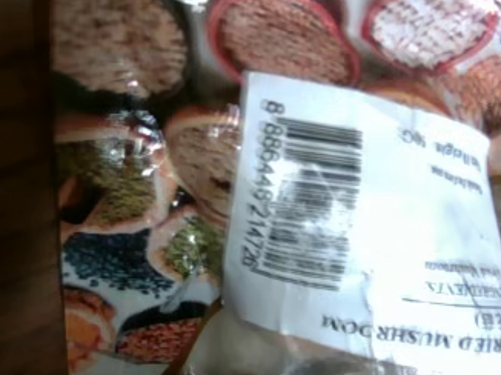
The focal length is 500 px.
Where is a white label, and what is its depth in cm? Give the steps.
Location: (366, 263)
Edges: (362, 356), (398, 105)
Size in pixels = sqrt((398 - 362)**2 + (356 - 105)**2) = 254 px
Physical size ~ 5.0 cm
Depth = focal length * physical size / size in pixels = 500 * 5.0 / 254 = 9.8 cm
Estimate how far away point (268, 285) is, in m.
0.091
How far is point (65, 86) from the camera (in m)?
0.069
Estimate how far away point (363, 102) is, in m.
0.095
